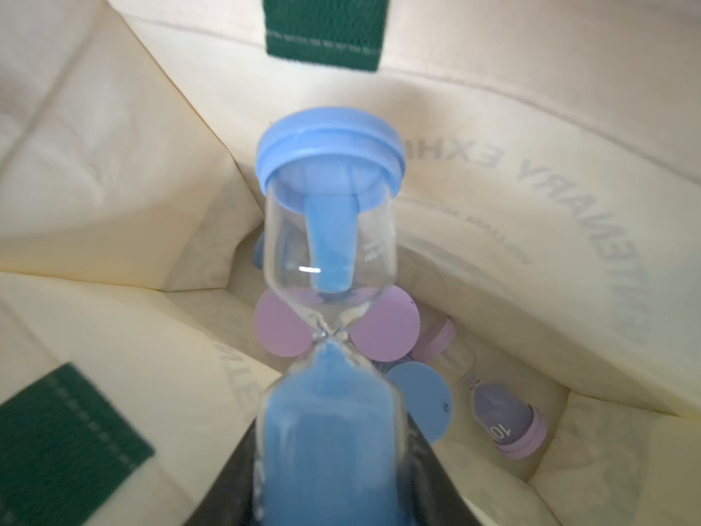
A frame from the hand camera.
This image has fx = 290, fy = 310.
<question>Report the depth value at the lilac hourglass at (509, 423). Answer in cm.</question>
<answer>Relative to the camera, the lilac hourglass at (509, 423) sits at a depth of 23.2 cm.</answer>
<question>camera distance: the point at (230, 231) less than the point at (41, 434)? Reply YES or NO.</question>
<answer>NO</answer>
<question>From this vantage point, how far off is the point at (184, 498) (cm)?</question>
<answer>The point at (184, 498) appears at a camera distance of 8.7 cm.</answer>
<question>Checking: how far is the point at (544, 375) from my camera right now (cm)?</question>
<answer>The distance from the camera to the point at (544, 375) comes out to 25.5 cm.</answer>
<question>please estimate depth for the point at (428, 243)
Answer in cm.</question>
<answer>The point at (428, 243) has a depth from the camera of 19.9 cm.</answer>
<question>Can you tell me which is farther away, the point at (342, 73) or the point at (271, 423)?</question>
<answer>Ranking the point at (342, 73) and the point at (271, 423) by depth, the farther comes out as the point at (342, 73).</answer>
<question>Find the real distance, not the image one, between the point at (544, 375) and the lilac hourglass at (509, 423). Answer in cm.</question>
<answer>distance from the point at (544, 375) to the lilac hourglass at (509, 423) is roughly 5.3 cm</answer>
